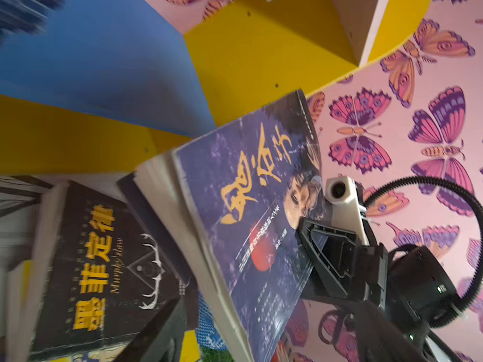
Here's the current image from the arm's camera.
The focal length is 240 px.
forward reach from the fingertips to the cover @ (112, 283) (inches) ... 5
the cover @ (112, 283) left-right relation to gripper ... left
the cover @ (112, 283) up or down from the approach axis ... down
